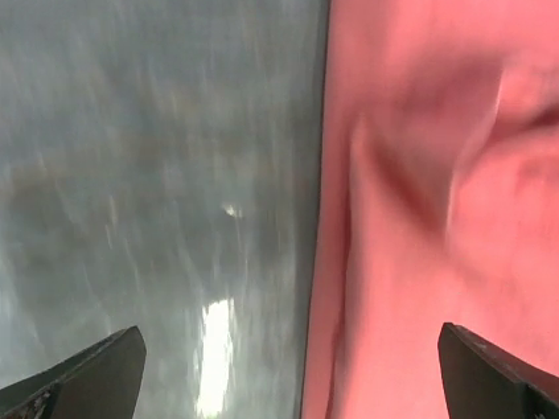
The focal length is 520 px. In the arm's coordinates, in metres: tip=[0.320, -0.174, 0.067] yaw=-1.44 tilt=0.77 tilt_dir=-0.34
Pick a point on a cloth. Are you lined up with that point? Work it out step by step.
Cloth: pixel (516, 180)
Going straight down, the gripper lands at: (233, 296)
Error right in the picture ≈ 0.110 m
Error up in the picture ≈ 0.043 m
Picture right, in the arm's axes = (cos(yaw), sin(yaw)) = (cos(-1.44), sin(-1.44)) = (0.130, -0.991)
Picture up, in the arm's axes = (-sin(yaw), cos(yaw)) = (0.991, 0.130)
Move = error right · picture right + error up · picture up = 0.110 · (0.130, -0.991) + 0.043 · (0.991, 0.130) = (0.057, -0.103) m
New position = tip + move = (0.320, -0.174) + (0.057, -0.103) = (0.377, -0.277) m
Length of the move = √(0.057² + (-0.103)²) = 0.118 m
Lined up (within 0.02 m)? 0.118 ≥ 0.02, so no
